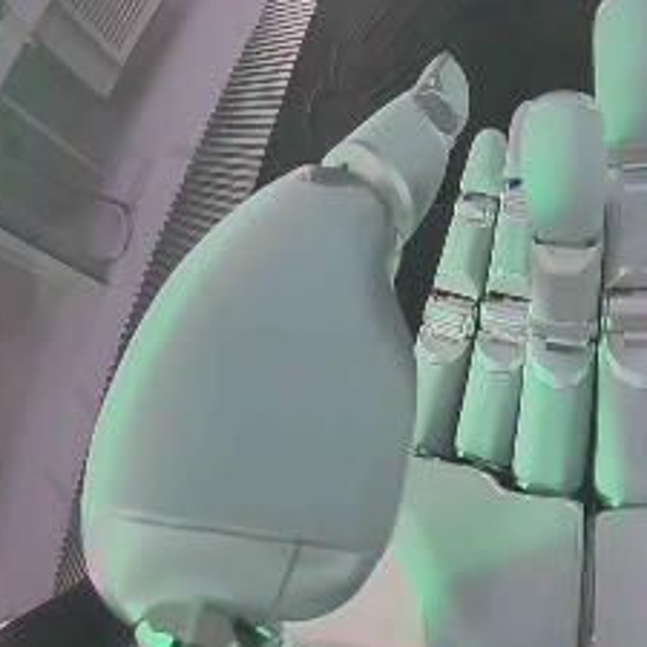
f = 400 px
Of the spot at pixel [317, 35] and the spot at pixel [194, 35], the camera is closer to the spot at pixel [317, 35].
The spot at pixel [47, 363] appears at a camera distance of one hundred thirty-four centimetres.
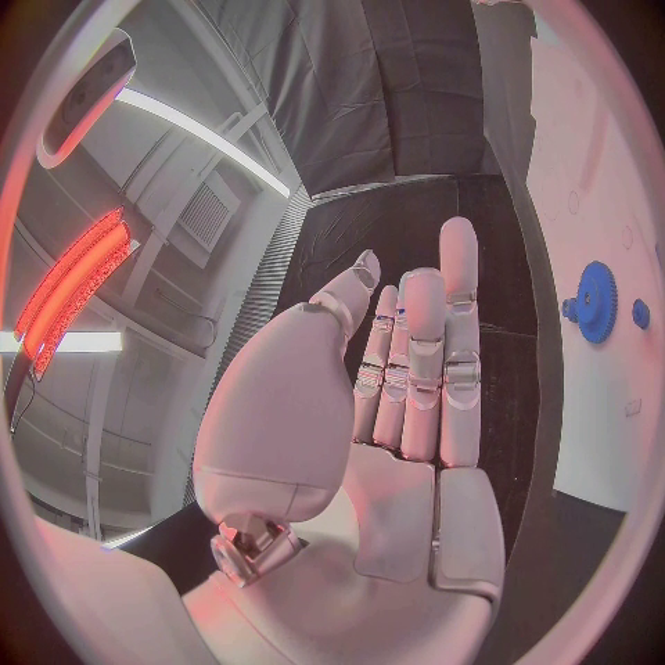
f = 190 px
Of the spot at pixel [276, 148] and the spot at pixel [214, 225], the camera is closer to the spot at pixel [214, 225].
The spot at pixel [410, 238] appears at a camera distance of seventy-nine centimetres.
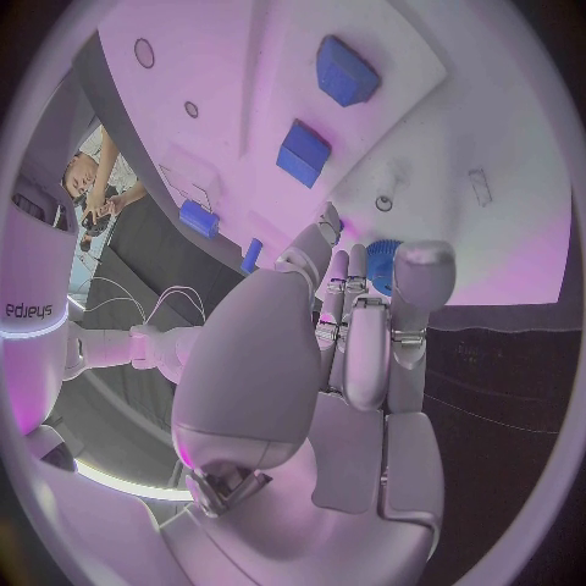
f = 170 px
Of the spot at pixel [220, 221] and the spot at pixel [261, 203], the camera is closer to the spot at pixel [261, 203].
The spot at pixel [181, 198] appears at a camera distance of twenty-five centimetres.
